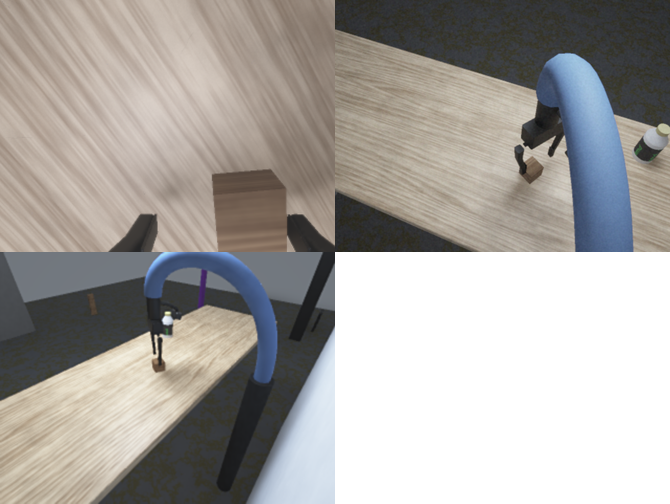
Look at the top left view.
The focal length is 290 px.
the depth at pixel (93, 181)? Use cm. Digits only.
21.3
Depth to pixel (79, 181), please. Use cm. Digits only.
21.4
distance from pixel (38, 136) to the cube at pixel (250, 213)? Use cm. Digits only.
14.8
